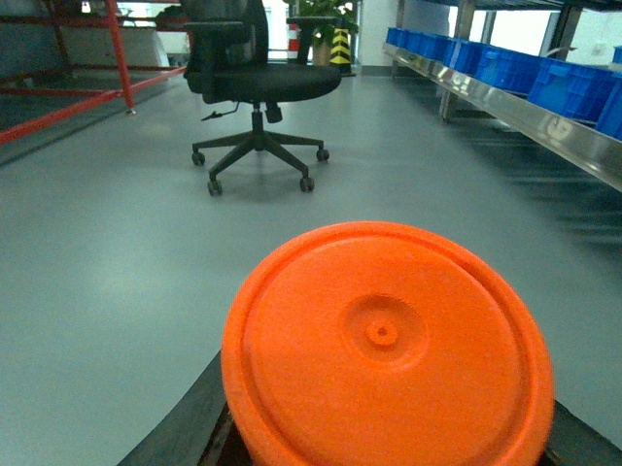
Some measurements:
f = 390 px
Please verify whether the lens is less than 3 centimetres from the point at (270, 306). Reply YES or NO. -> NO.
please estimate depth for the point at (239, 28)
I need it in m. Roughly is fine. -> About 1.28 metres.
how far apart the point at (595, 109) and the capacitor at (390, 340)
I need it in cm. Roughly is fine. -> My estimate is 148 centimetres.
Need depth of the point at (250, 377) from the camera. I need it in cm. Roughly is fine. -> About 6 centimetres from the camera.
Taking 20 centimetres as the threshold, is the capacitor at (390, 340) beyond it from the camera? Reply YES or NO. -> NO.
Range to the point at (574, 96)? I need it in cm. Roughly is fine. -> Estimated at 122 centimetres.
